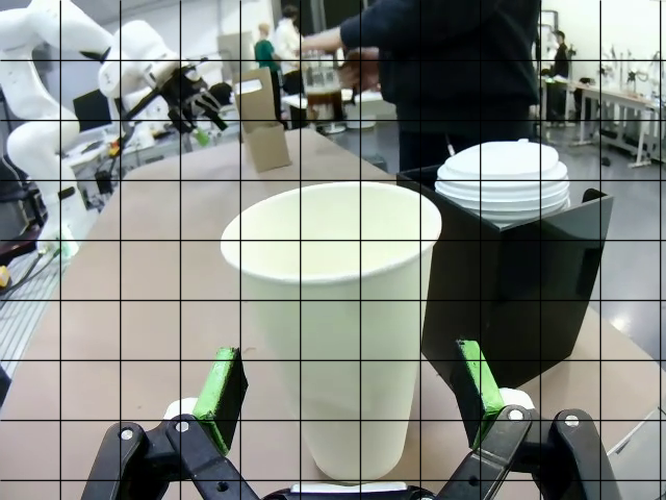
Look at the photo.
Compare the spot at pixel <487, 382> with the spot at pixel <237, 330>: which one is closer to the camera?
spot at pixel <487, 382>
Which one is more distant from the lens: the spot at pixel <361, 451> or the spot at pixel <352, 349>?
spot at pixel <361, 451>
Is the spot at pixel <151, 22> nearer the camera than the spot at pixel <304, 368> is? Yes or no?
no
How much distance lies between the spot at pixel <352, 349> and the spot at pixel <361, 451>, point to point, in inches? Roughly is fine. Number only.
3
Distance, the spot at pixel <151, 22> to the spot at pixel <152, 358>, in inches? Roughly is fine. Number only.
267
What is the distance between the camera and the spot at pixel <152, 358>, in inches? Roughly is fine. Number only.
13
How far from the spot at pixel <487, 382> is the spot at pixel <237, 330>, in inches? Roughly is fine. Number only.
11
